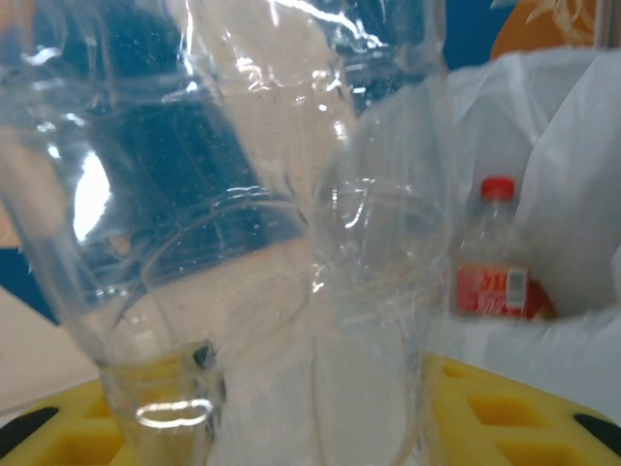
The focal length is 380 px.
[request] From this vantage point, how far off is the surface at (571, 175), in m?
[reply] 0.320 m.
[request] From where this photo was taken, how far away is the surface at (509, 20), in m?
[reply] 0.370 m.
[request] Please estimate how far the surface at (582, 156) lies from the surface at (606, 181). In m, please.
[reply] 0.026 m.
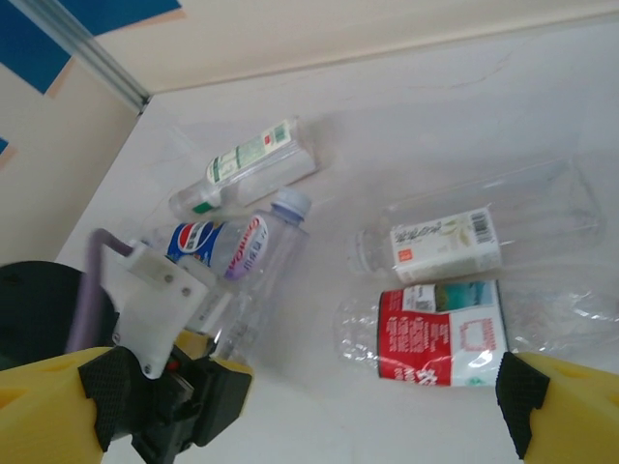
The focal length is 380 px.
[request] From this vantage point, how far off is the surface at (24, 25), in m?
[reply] 0.647 m.
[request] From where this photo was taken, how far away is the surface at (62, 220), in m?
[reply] 0.723 m.
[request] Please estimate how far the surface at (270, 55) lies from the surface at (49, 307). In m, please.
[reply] 0.555 m.
